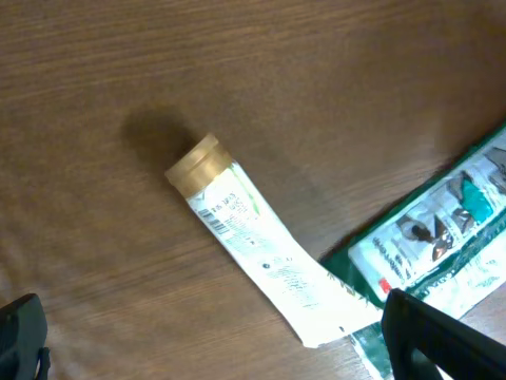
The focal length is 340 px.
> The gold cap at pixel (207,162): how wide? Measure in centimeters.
It measures about 2.5 centimeters.
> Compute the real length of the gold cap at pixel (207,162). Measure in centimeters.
I'd guess 4.4 centimeters.
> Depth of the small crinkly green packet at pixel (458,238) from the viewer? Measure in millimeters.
Close to 322 millimeters.
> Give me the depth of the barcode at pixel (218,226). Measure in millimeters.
It's roughly 254 millimeters from the lens.
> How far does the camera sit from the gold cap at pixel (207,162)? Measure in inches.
I'd say 9.4 inches.
